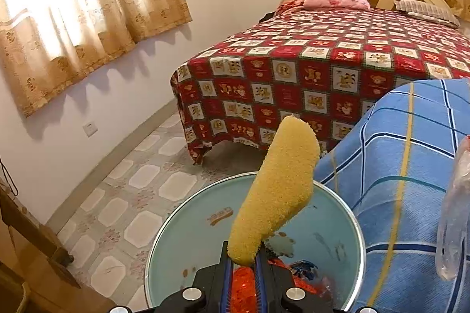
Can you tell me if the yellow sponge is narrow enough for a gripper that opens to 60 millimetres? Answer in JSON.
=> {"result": true}
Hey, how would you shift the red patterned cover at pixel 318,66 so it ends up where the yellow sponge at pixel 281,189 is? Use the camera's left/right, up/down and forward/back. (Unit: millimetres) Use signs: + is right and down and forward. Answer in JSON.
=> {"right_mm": -212, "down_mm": 379, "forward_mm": -520}
